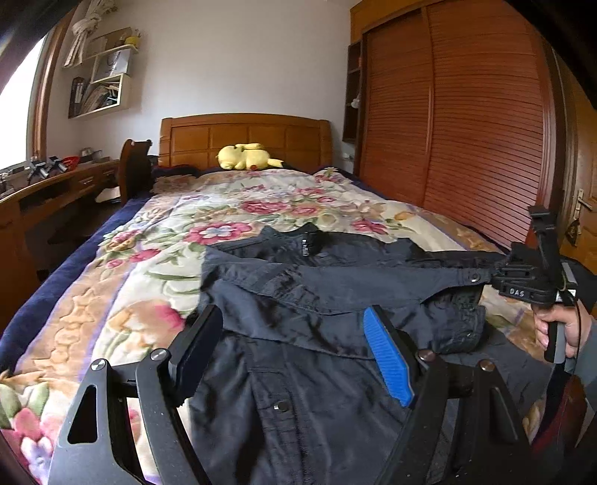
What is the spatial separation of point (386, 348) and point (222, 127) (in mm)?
1891

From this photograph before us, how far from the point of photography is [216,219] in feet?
2.602

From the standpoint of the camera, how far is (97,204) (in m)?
1.087

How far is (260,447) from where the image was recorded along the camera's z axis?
0.537 ft

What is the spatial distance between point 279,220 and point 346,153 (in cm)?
153.4

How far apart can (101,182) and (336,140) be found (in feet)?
6.555

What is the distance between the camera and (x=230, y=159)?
1.496 meters

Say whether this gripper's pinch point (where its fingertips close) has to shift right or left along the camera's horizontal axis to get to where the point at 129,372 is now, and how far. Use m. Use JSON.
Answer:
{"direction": "left", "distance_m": 0.063}

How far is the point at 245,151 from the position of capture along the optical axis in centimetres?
154.2

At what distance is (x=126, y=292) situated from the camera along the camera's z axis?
1.228 feet

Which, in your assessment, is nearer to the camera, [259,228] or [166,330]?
[166,330]

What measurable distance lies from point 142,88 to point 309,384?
2186 mm

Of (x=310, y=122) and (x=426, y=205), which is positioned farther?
(x=310, y=122)

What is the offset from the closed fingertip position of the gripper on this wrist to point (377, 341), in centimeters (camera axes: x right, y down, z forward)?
(4.1, 0.9, -3.0)

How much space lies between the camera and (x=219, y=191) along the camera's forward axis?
3.951 ft

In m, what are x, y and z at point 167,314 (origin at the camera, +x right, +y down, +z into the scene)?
(-0.213, 0.108, 0.342)

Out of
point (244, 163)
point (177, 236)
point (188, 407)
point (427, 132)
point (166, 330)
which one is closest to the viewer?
point (188, 407)

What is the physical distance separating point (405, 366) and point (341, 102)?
2.253 meters

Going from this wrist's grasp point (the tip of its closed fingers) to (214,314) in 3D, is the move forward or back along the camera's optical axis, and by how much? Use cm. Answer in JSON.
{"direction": "back", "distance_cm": 2.5}

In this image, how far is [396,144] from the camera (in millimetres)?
1236

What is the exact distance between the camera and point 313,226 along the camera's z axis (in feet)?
2.148

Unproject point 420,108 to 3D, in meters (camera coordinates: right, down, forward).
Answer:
(0.718, -0.798, 0.964)

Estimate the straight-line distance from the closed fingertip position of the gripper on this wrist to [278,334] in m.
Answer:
0.197

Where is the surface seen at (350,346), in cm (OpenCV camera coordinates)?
(8.0, 13.1, 29.3)

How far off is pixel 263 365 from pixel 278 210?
730 millimetres

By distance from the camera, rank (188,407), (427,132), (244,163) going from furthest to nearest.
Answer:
(244,163)
(427,132)
(188,407)

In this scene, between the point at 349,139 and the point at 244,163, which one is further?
the point at 349,139
